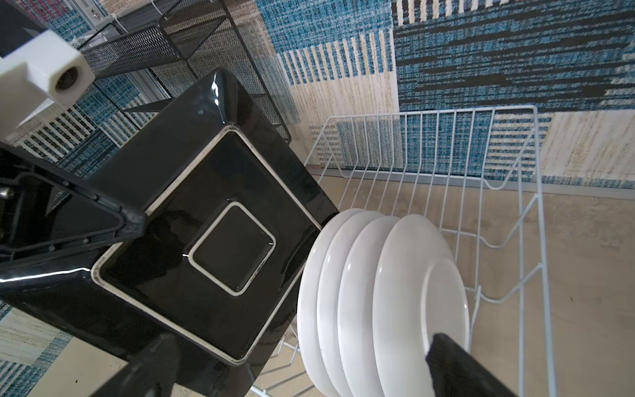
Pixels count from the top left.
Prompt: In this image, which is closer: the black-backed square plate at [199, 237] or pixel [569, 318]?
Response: The black-backed square plate at [199, 237].

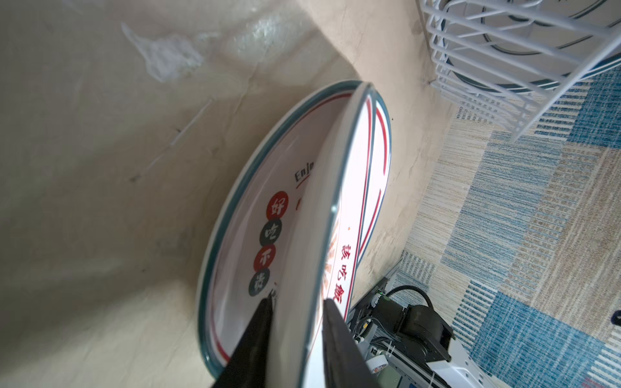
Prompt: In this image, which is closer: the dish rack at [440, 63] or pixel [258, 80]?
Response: Pixel [258, 80].

